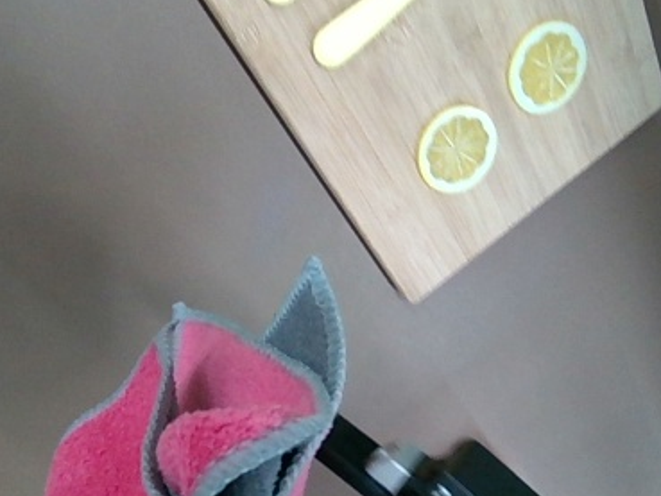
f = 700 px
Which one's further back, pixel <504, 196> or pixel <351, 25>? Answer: Pixel <504, 196>
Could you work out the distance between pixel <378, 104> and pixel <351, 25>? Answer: 53mm
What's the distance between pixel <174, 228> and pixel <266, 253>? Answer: 65mm
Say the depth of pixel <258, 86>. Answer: 418mm
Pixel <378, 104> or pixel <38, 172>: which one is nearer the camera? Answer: Pixel <38, 172>
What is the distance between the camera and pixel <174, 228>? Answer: 429mm
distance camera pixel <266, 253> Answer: 462mm
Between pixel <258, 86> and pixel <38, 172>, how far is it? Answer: 136mm
